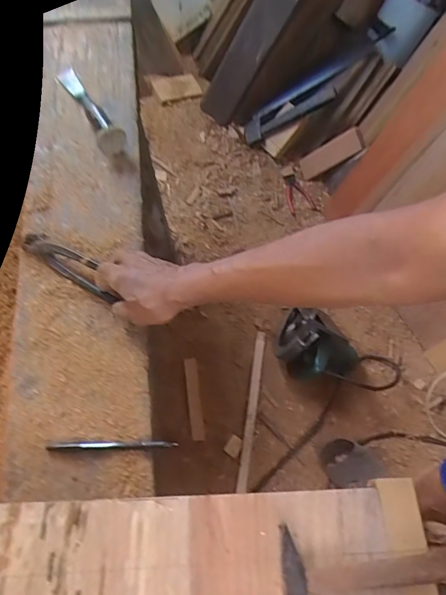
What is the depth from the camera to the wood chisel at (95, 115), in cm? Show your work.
Edge pixels: (67, 68), (120, 154)
Actual span across the line of sight ~ 17.3 cm
Span in the image = sqrt((120 - 67)**2 + (154 - 68)**2) = 101 px
Focal length ~ 420 px
Depth = focal length * actual span / span in the image = 420 * 17.3 / 101 = 71.9 cm
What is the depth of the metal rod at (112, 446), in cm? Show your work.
Edge pixels: (46, 446), (178, 444)
Actual span across the line of sight ~ 15.7 cm
Span in the image = sqrt((178 - 46)**2 + (446 - 444)**2) = 132 px
Depth = focal length * actual span / span in the image = 420 * 15.7 / 132 = 50.0 cm
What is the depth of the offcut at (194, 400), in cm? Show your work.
Edge pixels: (189, 358), (199, 441)
Actual span across the line of sight ~ 23.0 cm
Span in the image = sqrt((199 - 189)**2 + (441 - 358)**2) = 84 px
Depth = focal length * actual span / span in the image = 420 * 23.0 / 84 = 115.0 cm
